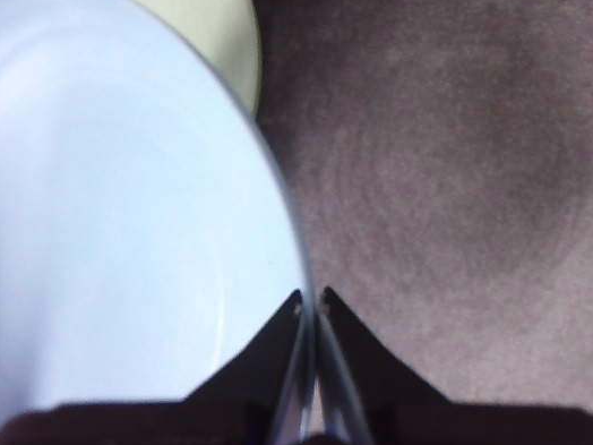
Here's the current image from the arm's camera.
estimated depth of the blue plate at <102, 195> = 19 centimetres
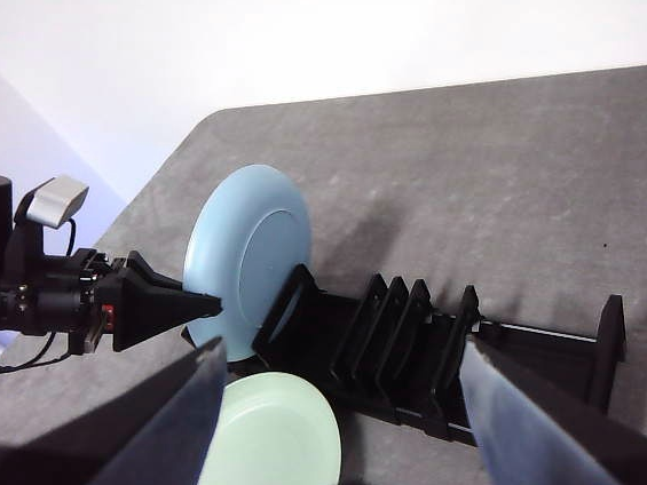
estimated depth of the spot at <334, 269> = 63 centimetres
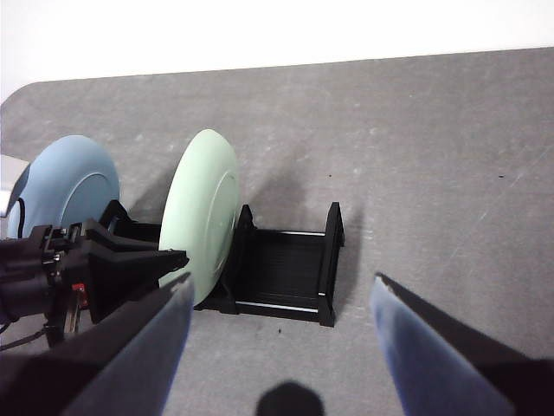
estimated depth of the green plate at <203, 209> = 36 centimetres
